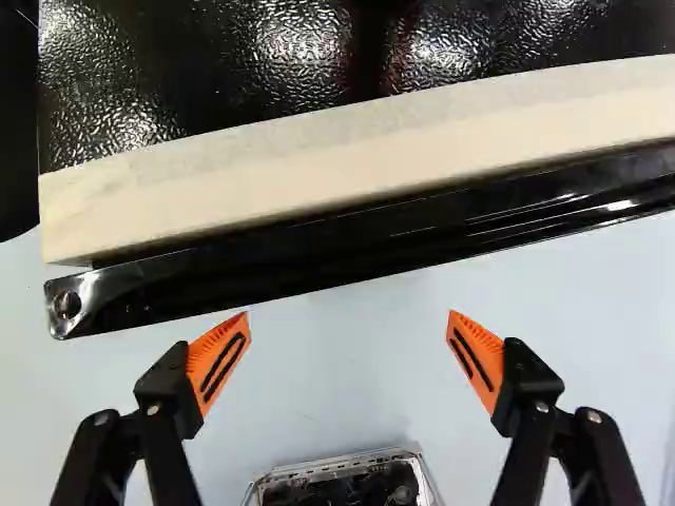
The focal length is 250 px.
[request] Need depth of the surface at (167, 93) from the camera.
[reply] ~13.3 cm
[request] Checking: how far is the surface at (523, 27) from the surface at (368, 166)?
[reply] ~12.5 cm
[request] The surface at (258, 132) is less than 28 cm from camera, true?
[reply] yes
